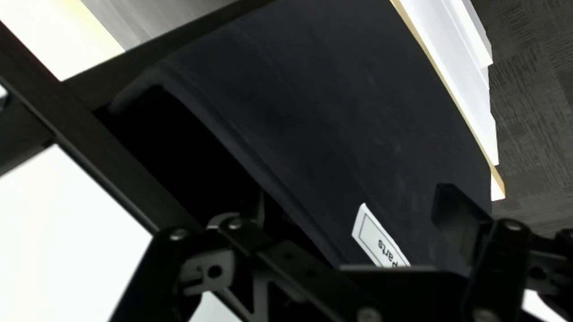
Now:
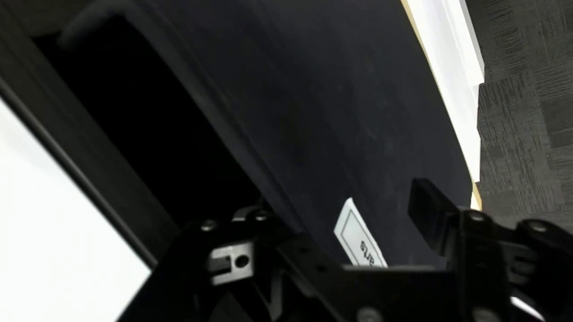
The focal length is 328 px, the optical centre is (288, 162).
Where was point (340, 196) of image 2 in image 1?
[355, 202]
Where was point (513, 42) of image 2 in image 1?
[518, 18]
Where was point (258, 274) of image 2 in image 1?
on the gripper
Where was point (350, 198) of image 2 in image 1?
[363, 203]
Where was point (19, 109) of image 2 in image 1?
[91, 171]
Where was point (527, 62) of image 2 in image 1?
[536, 35]
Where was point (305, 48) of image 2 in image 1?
[309, 76]
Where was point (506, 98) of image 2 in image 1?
[520, 74]
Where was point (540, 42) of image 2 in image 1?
[546, 13]
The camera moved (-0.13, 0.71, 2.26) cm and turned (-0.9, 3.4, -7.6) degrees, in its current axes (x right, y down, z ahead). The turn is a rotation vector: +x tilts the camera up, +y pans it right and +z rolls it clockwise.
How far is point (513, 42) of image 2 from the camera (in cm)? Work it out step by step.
In image 1: (518, 18)
Lens distortion: small
Corrected for the turn = (518, 18) rotated by (0.9, -3.4, 7.6) degrees = (508, 47)
Parallax in x = 508 - 513 = -5 px, too small to triangulate
Depth ≈ 111.5 cm
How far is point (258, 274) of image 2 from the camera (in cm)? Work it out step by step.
In image 1: it moves with the camera, so can't triangulate
Depth ≈ 11.8 cm
